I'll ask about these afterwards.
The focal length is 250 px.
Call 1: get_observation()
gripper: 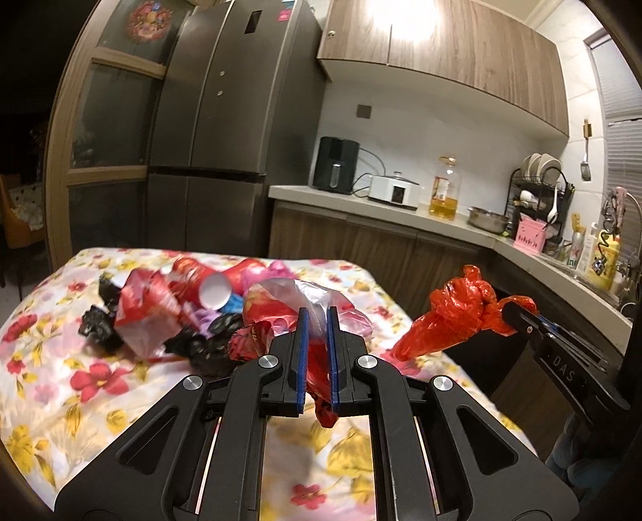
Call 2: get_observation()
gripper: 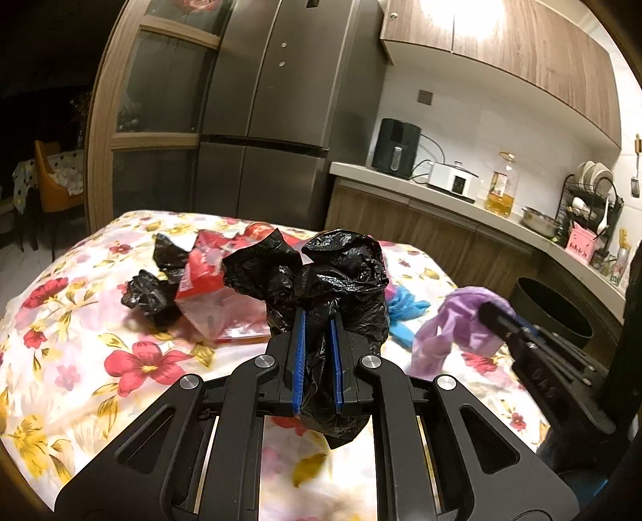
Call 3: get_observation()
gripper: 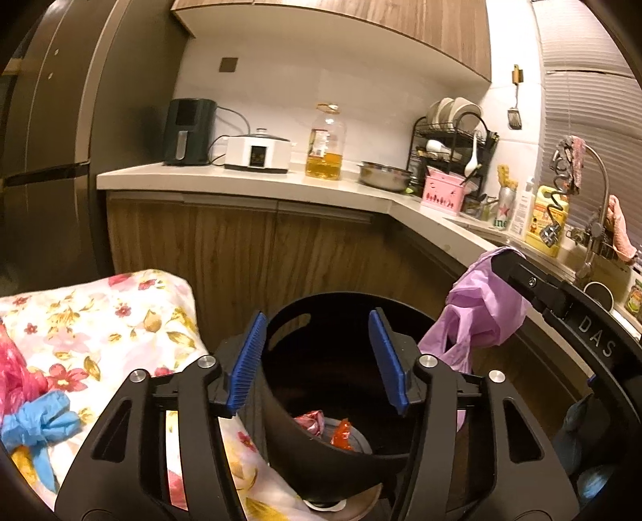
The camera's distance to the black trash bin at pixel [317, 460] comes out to 0.137 meters.
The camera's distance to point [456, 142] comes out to 0.890 meters.
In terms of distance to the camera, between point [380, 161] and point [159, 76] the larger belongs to point [380, 161].
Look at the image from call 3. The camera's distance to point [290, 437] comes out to 0.147 meters.
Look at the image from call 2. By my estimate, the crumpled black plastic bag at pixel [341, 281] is 0.122 meters from the camera.
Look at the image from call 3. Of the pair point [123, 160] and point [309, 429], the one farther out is point [123, 160].
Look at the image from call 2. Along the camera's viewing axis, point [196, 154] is 1.179 meters out.
